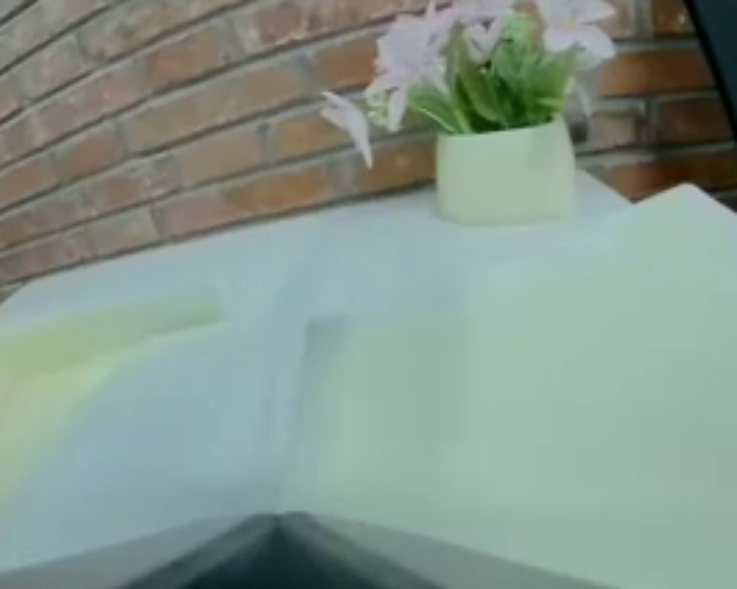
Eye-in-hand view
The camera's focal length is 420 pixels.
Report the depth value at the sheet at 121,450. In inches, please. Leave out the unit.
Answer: 8.0
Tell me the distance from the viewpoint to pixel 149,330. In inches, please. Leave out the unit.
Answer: 10.6
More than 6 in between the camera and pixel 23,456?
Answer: Yes
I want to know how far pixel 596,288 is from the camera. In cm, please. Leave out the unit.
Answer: 25.4
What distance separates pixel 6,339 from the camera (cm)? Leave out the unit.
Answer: 24.1
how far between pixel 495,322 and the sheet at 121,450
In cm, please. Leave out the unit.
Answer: 23.1
